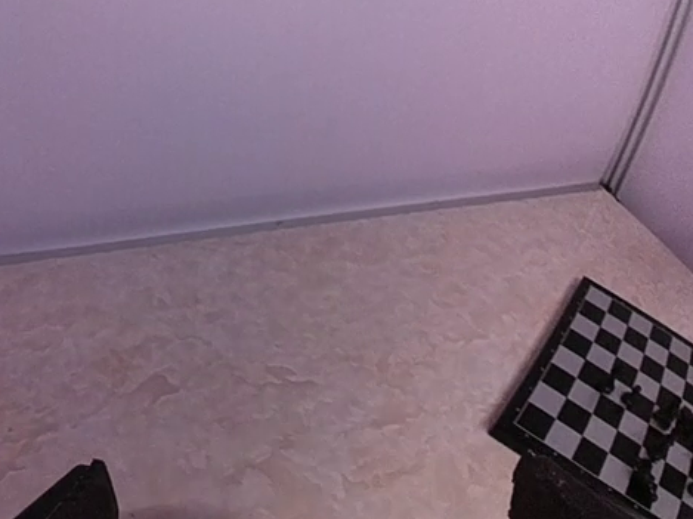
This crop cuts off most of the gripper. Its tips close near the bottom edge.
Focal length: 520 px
Is the board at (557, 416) positioned to the left or right of the gripper in this frame? Answer in a sentence. Answer: To center on the board, the arm must translate right.
Compute the distance along the gripper's forward axis from the finger tips to the board. Give it in cm. Round it. Answer in a sentence. Answer: The forward distance from the fingertips along the approach axis to the board is 25 centimetres.
